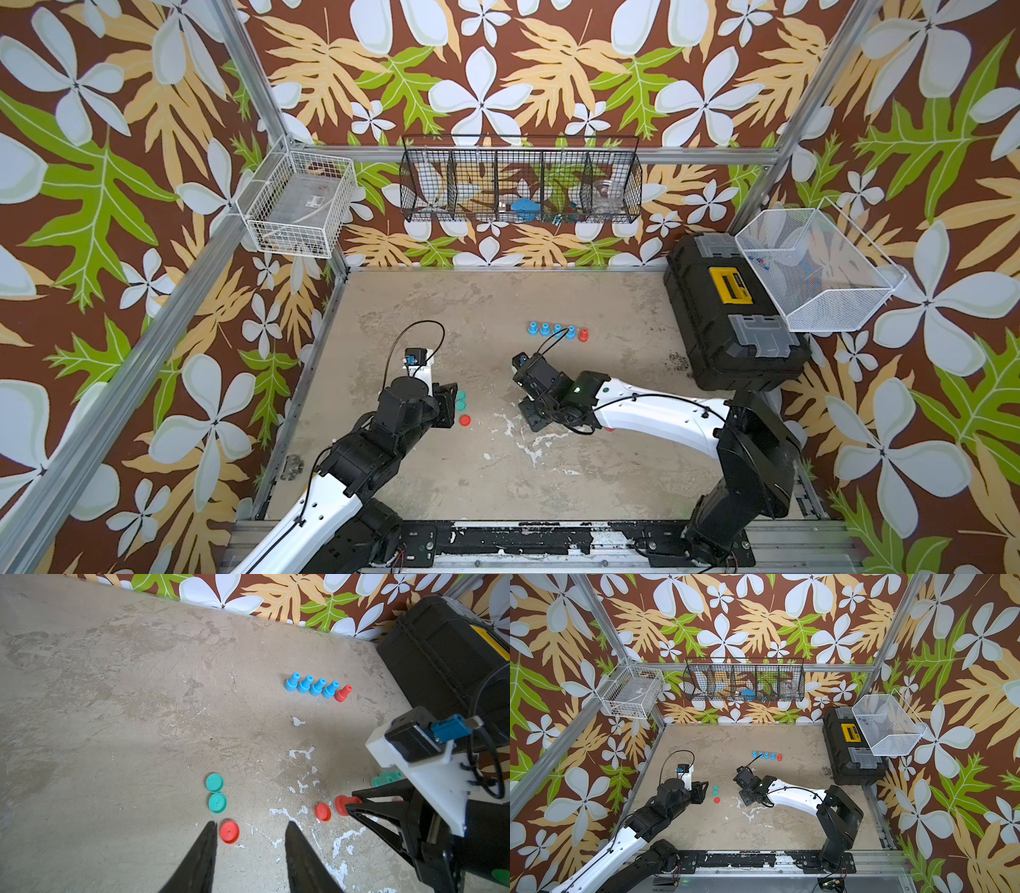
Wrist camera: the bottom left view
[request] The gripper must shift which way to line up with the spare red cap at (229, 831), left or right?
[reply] Left, judging by the image.
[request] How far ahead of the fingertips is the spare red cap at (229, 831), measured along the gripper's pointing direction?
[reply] Looks like 10.0cm.
